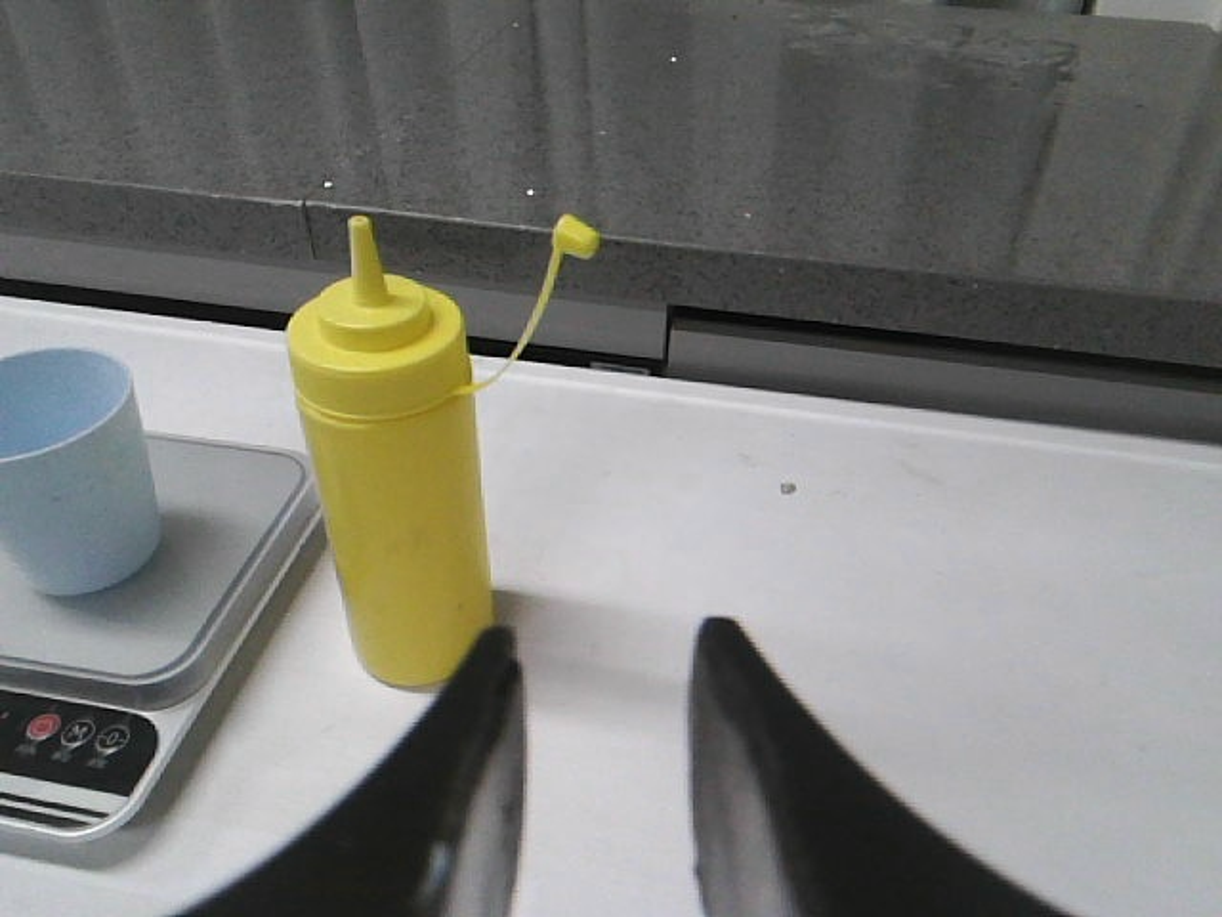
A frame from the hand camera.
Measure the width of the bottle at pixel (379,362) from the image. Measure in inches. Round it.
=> 2 inches wide.
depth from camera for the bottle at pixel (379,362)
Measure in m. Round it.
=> Estimated at 0.31 meters.
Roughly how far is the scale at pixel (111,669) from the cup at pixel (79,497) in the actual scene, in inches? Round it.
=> That's roughly 3 inches.
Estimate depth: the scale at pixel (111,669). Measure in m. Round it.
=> Approximately 0.37 meters.
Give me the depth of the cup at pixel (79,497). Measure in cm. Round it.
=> The cup at pixel (79,497) sits about 36 centimeters away.
